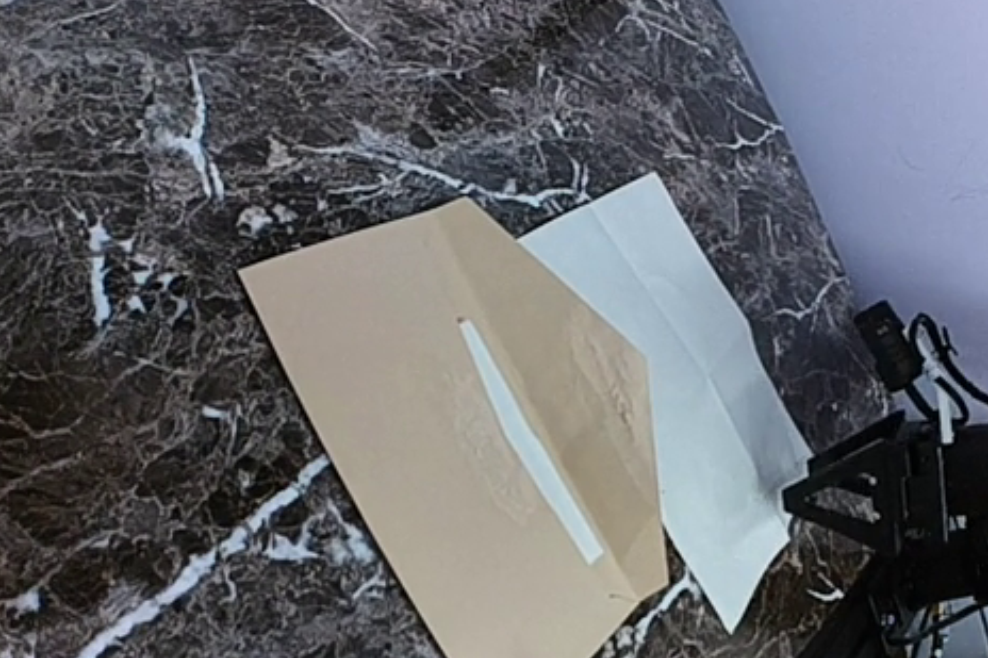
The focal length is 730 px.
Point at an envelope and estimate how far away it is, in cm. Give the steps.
Position in the image: (480, 409)
Endpoints: (384, 225), (612, 634)
Apparent size = √((612 - 384)² + (634 - 225)²) = 468 px
Actual size ≈ 21.8 cm
Depth = focal length × actual size / apparent size = 730 × 21.8 / 468 = 34.0 cm
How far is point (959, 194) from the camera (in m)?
0.71
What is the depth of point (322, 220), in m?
0.29
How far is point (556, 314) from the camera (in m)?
0.34
